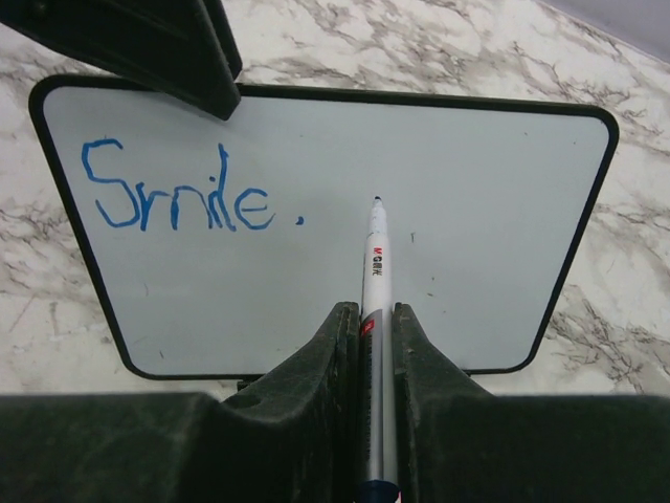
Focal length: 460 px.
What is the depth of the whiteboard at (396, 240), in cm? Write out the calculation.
Actual size ≈ 30.1 cm
Edges: (72, 224), (575, 250)
Apparent size = √((575 - 72)² + (250 - 224)²) = 504 px
Distance = focal length × actual size / apparent size = 460 × 30.1 / 504 = 27.5 cm
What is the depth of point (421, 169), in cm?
25.3
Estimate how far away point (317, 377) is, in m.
0.08
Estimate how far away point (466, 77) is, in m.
0.49
